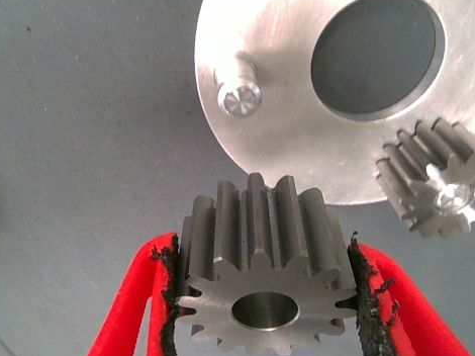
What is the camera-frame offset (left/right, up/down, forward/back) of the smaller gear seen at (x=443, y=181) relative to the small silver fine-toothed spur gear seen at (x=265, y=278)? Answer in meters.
right 0.074 m, then up 0.016 m, then forward 0.066 m
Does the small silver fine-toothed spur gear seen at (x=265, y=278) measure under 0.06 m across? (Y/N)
Y
